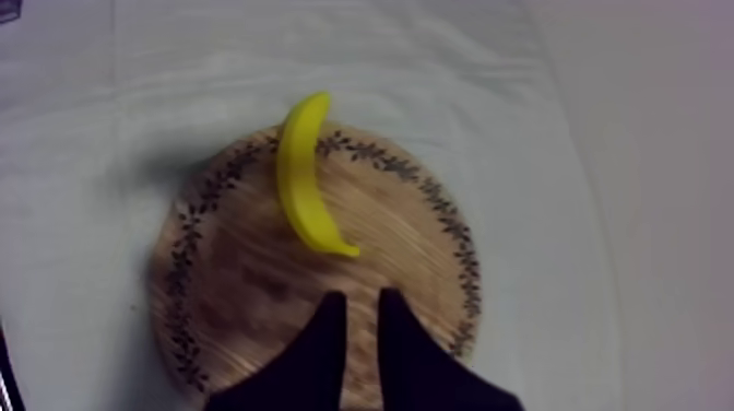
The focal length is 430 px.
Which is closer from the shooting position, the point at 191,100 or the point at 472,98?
the point at 191,100

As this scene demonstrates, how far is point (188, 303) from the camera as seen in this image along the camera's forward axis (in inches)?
12.27

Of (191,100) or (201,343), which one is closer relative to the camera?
(201,343)

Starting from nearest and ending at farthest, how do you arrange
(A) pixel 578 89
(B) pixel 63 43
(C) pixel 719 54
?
(B) pixel 63 43 → (C) pixel 719 54 → (A) pixel 578 89

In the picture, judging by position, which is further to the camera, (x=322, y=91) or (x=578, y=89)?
(x=578, y=89)

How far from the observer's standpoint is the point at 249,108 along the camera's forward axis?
363 mm

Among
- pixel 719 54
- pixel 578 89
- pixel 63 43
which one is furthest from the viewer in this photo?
pixel 578 89

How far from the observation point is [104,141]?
1.006 ft

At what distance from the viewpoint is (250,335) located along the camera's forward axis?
331 mm

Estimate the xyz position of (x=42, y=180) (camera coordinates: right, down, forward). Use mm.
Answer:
(-287, -22, 278)

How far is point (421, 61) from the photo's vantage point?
444 mm

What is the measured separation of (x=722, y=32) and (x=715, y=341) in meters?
0.374

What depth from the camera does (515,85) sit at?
0.494 meters

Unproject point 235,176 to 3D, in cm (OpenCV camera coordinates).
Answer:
(-12.1, -2.6, 34.4)

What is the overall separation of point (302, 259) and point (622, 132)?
41.8 cm

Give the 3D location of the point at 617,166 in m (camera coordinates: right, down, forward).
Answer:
(0.310, -0.053, 0.489)

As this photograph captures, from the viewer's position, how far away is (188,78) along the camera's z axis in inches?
13.55

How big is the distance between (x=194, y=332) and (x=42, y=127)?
0.228 metres

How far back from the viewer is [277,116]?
37.2 centimetres

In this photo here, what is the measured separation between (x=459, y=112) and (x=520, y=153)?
3.60 inches

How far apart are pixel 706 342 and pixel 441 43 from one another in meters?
0.501

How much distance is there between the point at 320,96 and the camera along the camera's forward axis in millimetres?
356

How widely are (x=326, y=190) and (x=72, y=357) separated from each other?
0.889 ft
